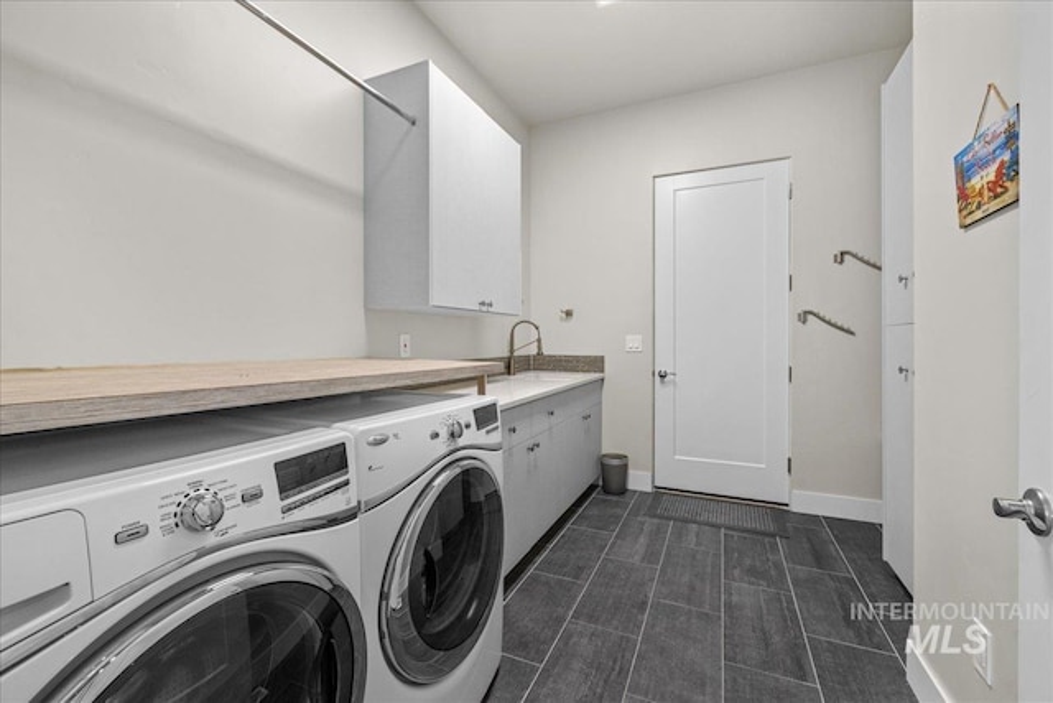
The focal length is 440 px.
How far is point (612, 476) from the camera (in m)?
3.15
